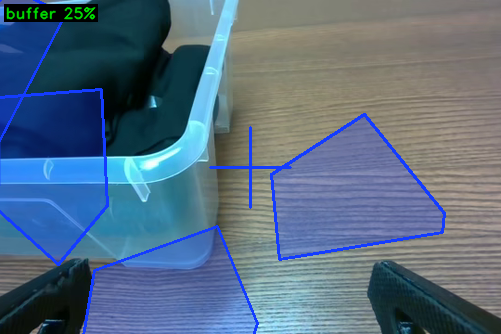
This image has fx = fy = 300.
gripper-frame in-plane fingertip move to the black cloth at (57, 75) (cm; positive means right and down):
-11.7, -4.3
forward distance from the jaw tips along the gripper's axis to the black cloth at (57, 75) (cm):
13.5
